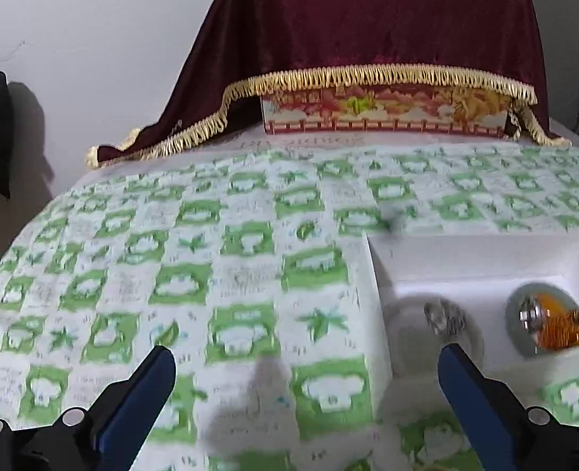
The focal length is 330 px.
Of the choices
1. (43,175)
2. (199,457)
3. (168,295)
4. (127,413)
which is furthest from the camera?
(43,175)

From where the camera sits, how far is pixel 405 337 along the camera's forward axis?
16.8 cm

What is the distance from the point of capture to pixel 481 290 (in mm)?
196

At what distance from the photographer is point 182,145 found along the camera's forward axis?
1.480ft

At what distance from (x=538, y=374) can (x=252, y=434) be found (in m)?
0.15

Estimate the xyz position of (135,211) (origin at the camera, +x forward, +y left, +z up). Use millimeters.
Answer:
(314, 161, 27)

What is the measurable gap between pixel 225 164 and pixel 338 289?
0.793ft

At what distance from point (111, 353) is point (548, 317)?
0.28m

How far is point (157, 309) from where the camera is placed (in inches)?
8.11

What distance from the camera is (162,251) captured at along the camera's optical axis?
25.8 cm

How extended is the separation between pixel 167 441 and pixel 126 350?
0.07 m

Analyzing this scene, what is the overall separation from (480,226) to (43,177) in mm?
1041

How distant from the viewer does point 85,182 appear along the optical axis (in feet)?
1.34

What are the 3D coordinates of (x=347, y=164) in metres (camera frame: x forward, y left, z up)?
(0.351, -0.064, 0.079)

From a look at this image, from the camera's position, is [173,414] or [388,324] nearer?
[173,414]

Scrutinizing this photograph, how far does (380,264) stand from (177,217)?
0.20 m

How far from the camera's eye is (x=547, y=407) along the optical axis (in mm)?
123

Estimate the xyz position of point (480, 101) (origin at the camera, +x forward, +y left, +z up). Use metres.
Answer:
(0.419, -0.296, 0.216)

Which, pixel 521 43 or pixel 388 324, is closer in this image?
pixel 388 324

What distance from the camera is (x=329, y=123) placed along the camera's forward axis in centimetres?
46.8

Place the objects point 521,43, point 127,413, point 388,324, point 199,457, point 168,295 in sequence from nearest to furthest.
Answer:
point 127,413, point 199,457, point 388,324, point 168,295, point 521,43

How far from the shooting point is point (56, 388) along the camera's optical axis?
0.503ft

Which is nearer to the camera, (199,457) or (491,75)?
(199,457)
